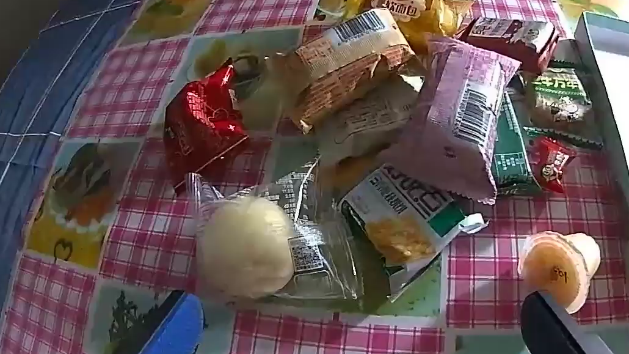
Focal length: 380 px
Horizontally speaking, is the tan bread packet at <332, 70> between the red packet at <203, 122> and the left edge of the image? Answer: no
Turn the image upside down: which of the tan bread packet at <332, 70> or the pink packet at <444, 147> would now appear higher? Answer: the pink packet
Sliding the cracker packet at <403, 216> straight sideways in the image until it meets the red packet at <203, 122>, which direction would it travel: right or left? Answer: left
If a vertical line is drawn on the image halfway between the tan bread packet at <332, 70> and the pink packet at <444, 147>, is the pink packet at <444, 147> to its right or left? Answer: right
